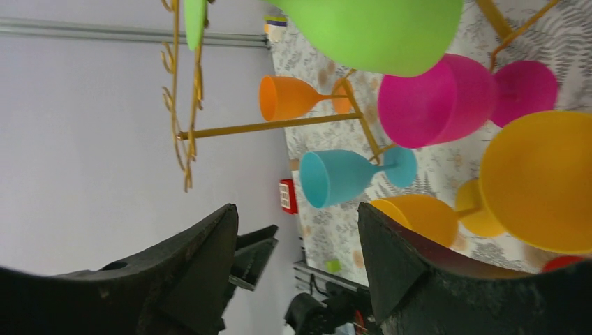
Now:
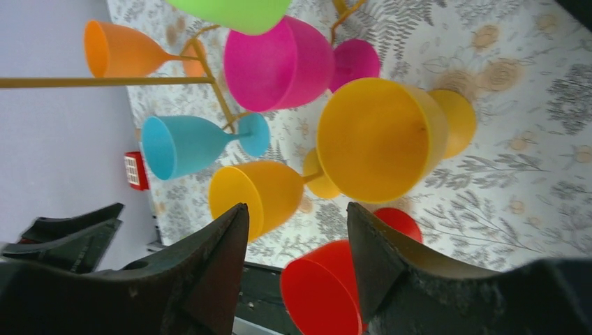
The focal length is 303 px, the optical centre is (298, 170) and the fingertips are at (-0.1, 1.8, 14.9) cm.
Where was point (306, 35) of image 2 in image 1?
[466, 71]
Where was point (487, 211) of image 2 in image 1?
out of view
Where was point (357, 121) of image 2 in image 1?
[531, 157]
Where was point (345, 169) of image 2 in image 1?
[513, 207]
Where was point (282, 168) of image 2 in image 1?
[432, 201]
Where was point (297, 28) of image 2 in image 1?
[457, 65]
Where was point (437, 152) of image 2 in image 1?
out of view
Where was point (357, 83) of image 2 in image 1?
[532, 117]
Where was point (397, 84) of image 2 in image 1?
[587, 114]
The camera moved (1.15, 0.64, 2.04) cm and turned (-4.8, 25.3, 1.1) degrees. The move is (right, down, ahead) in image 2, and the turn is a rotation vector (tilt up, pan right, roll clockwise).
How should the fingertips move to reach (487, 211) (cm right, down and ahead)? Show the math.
In image 1: out of view, so can't triangulate
Estimated depth ~ 31.1 cm
Right of the camera ~ 19.6 cm
Down from the camera ~ 4.2 cm
Offset = (right, down, depth) - fingertips = (19.6, 4.2, 31.1) - (-0.1, 1.8, 14.9) = (19.7, 2.4, 16.2) cm
Would closing now pinch that exact spot? no
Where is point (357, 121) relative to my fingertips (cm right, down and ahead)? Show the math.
In image 1: (531, 157)
Lens distortion: small
With the camera's turn undone = (531, 157) rotated by (4.8, -25.3, -1.1) degrees = (364, 133)
Shift in y = 133 - 121 = 12 px
Pixels from centre = 133 - 170 = -37 px
Depth = (focal length * move down - pixels from centre * move ahead) / shift = (303 * 0.64 - (-37) * 2.04) / 12 = (193.92 - (-75.48)) / 12 = 269.4 / 12 = 22.4 cm
Right of the camera = (x - centre x) * depth / focal length = (357 - 298) * 22.4 / 303 = 4.4 cm
Down from the camera = (y - centre y) * depth / focal length = (121 - 170) * 22.4 / 303 = -3.6 cm
Offset = (right, down, depth) - fingertips = (4.4, -3.6, 22.4) - (-0.1, 1.8, 14.9) = (4.5, -5.4, 7.5) cm
Would closing now pinch that exact spot? no
